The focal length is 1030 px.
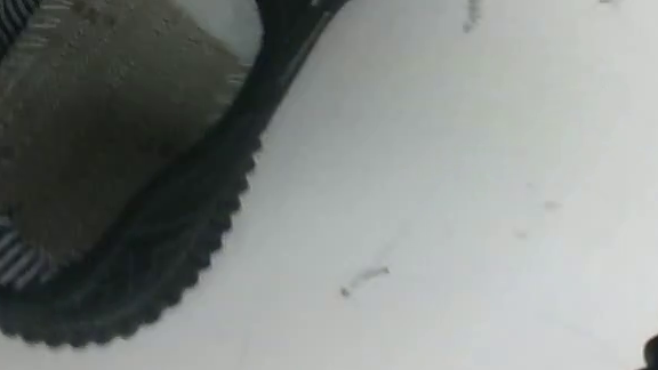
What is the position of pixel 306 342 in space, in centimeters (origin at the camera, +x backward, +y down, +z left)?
(-32.0, 4.8, 0.7)

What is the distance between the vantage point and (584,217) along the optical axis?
12.85 inches

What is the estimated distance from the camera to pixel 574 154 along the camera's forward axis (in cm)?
32.9

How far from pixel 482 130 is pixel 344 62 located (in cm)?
5.0

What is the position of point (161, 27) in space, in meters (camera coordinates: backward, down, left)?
(-0.312, -0.047, 0.049)

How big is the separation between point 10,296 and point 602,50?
19.7 centimetres

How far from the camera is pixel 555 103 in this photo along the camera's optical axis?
1.087 ft

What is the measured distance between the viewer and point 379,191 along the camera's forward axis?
0.326m

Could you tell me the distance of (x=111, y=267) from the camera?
25.4 cm

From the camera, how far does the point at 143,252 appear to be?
10.16 inches

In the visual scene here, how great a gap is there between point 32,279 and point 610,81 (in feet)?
0.620

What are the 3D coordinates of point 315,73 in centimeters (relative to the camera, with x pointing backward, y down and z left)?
(-33.0, -3.6, 0.4)

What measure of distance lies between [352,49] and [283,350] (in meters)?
0.097

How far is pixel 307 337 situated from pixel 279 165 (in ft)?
0.177

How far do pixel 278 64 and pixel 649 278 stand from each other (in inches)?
5.89

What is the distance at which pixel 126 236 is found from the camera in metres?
0.252

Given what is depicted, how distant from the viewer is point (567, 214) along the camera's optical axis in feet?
1.071

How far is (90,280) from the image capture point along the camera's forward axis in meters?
0.252
